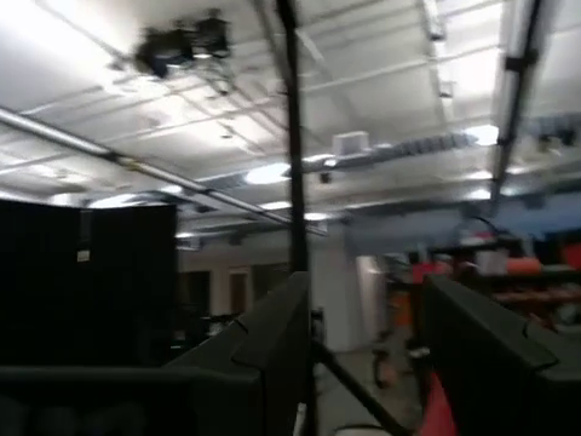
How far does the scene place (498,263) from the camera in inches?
86.05

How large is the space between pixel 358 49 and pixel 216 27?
1121mm

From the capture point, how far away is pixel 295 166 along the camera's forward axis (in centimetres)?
89.4

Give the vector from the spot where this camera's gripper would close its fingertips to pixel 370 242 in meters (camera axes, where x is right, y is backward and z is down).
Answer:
(1.142, -5.472, 0.339)

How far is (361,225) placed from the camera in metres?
5.68

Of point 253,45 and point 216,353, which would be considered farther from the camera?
point 253,45

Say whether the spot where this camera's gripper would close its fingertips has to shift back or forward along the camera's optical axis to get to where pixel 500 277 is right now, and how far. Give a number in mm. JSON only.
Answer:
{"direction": "forward", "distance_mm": 2022}

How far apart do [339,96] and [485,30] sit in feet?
4.46

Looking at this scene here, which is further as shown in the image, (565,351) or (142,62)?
(142,62)

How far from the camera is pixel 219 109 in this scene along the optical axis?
3.89m

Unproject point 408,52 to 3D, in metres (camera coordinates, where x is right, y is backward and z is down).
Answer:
(0.979, -3.189, -1.369)

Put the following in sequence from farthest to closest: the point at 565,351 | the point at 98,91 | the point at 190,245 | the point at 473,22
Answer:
the point at 190,245 → the point at 98,91 → the point at 473,22 → the point at 565,351

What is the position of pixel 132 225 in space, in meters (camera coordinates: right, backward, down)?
(-0.917, -2.388, 0.048)

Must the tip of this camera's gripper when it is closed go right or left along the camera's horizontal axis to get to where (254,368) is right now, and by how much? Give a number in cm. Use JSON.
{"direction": "left", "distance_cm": 2.6}

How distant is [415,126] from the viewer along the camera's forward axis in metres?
4.19

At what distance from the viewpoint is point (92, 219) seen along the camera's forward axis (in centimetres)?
243.6

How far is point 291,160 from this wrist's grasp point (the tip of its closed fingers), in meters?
0.81

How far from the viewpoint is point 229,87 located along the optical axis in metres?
3.58

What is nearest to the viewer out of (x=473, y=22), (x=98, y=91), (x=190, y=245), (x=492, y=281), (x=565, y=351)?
(x=565, y=351)

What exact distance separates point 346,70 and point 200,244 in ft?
10.68

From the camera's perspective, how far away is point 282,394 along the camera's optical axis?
0.07 meters

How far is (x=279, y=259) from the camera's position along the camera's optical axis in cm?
542.4

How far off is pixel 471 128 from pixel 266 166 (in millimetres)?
2367

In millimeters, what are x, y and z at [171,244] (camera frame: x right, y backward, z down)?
(-670, -2297, 149)

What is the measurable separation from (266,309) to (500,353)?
0.144 ft

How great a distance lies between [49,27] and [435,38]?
282.4cm

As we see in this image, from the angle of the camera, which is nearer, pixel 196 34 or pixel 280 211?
pixel 196 34
